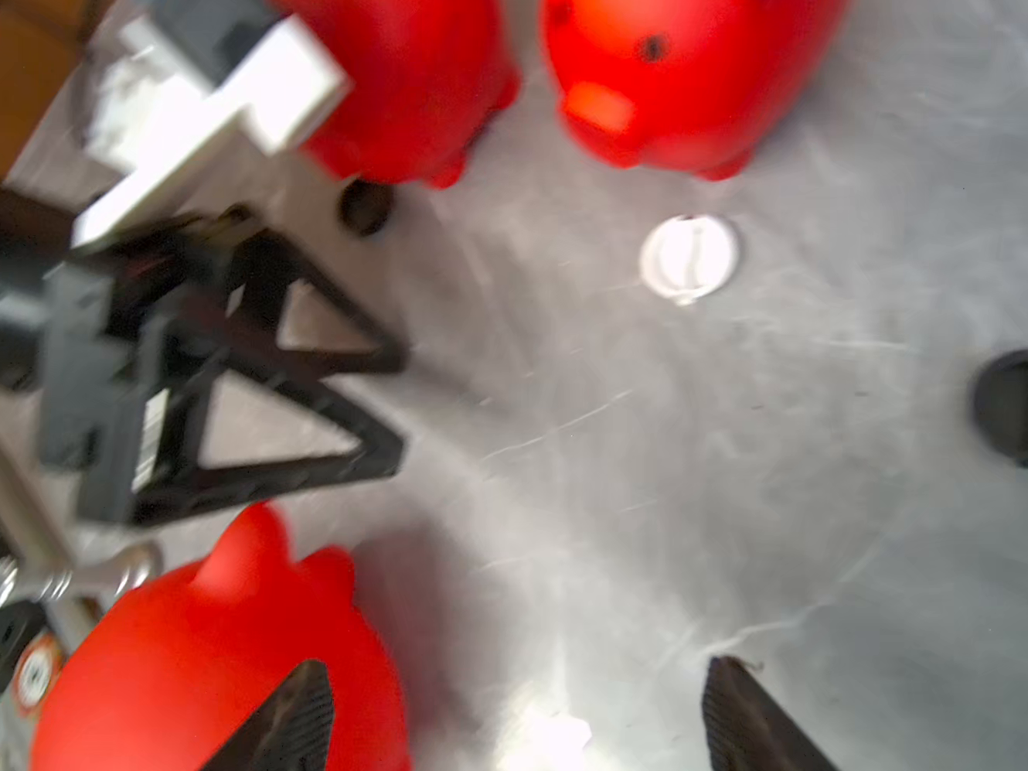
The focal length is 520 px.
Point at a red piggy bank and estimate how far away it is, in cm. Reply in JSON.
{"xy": [690, 29], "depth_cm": 15.4}
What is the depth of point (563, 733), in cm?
19.8
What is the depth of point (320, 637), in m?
0.177
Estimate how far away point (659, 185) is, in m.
0.238
